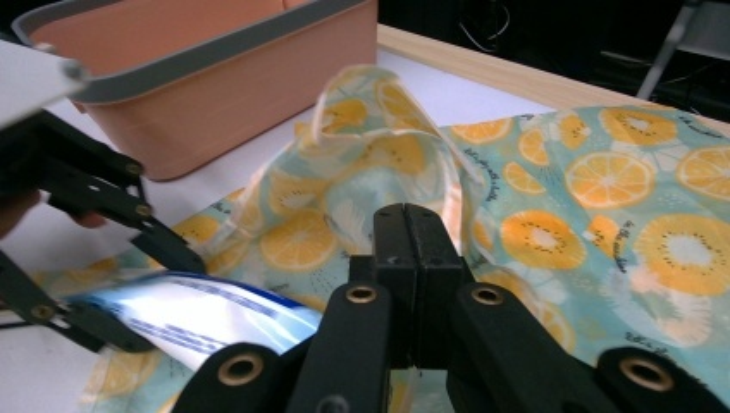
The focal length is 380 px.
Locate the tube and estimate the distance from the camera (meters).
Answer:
(188, 317), 0.170 meters

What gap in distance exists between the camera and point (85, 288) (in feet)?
0.695

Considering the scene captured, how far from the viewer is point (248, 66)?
274 millimetres

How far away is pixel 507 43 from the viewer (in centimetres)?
147.9

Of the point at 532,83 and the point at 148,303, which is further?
the point at 532,83

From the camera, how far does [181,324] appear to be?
168 millimetres

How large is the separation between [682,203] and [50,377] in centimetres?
35.5

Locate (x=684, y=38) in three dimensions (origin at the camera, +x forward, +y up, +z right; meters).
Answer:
(1.178, 0.531, 1.013)

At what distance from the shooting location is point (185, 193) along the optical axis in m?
0.277

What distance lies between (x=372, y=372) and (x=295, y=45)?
288 millimetres

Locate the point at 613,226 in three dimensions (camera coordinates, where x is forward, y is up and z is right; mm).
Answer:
(218, -12, 146)

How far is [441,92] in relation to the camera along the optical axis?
360 millimetres

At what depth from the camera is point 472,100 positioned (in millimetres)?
345

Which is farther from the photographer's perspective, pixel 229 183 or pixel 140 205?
pixel 229 183

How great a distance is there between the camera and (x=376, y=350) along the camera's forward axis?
0.189 ft

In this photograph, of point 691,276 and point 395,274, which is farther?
point 691,276

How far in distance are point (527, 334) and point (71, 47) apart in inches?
17.55

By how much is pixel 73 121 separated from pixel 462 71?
39.8cm
